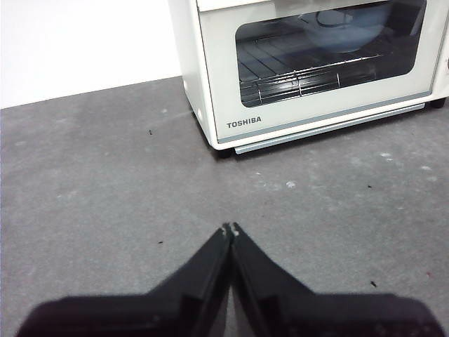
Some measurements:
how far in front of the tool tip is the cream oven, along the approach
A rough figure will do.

Approx. 25 cm.

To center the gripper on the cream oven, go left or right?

Right.

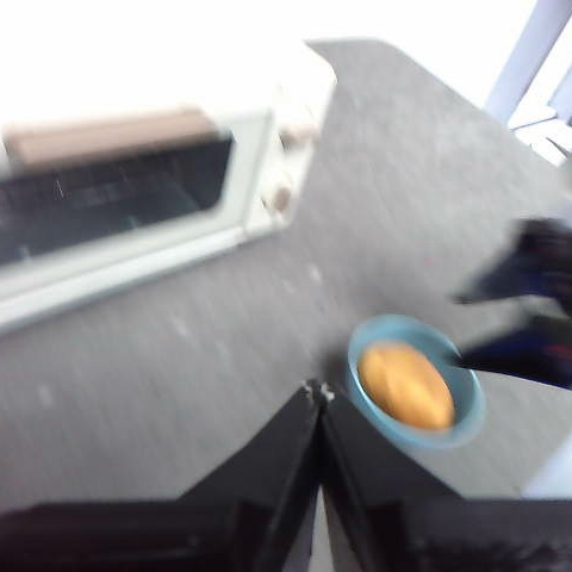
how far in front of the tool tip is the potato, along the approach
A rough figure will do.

Approx. 30 cm.

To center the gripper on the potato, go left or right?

Right.

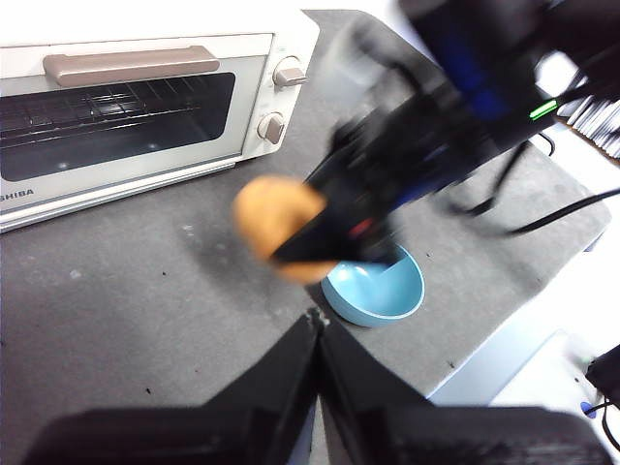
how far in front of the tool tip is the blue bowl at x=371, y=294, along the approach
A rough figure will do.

Approx. 36 cm.

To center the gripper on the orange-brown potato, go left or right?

Left.

